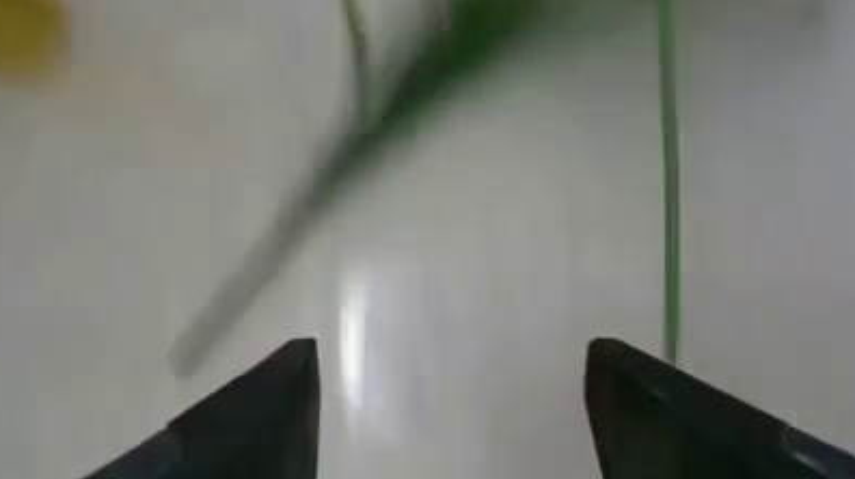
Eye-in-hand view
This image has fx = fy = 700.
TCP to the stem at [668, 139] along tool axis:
22.0 centimetres
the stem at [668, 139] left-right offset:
11.6 centimetres to the right
